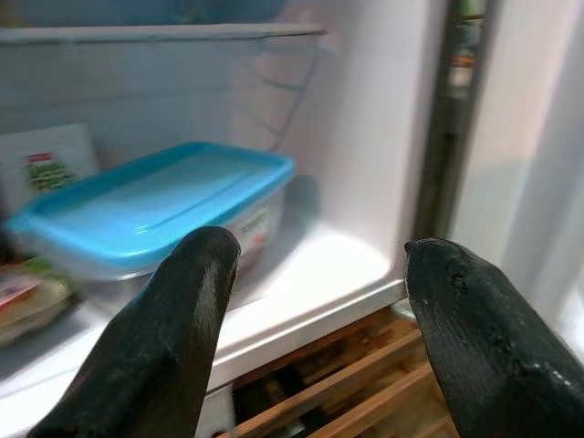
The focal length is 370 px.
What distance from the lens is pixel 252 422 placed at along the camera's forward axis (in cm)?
22.9

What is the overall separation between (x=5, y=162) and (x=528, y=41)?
33.4cm

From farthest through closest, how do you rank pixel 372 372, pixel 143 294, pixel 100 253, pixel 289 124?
pixel 289 124, pixel 372 372, pixel 100 253, pixel 143 294

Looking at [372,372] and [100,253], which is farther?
[372,372]

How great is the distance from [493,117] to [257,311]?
190mm

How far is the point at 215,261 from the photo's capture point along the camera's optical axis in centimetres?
8.1

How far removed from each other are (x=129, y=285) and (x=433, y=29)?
0.731 ft

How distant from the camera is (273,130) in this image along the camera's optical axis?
0.38 m

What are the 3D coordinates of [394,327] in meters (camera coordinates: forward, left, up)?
(0.299, -0.083, -0.091)

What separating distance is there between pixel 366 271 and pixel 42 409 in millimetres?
223

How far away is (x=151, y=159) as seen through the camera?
1.034 ft

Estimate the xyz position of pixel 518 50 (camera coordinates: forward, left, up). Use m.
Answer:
(0.174, -0.107, 0.078)

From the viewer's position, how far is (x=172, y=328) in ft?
0.20

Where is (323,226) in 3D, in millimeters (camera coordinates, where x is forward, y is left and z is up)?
(346, -29, -11)

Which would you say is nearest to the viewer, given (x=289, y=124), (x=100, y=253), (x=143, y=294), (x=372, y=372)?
(x=143, y=294)

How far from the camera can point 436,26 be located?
20.8 cm

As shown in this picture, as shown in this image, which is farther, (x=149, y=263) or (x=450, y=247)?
(x=149, y=263)

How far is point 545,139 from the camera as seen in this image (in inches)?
6.92

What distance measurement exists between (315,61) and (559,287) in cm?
23.0

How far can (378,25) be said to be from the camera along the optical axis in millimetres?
239

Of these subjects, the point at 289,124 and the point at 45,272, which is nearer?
the point at 45,272

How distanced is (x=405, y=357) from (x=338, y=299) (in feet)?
0.22

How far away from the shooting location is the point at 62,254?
0.714 ft
